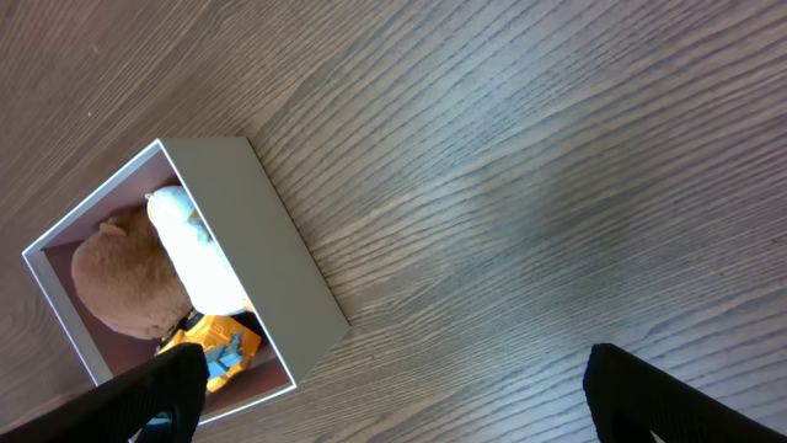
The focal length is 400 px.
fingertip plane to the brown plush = 0.195 meters.
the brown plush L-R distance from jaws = 0.211 meters left.
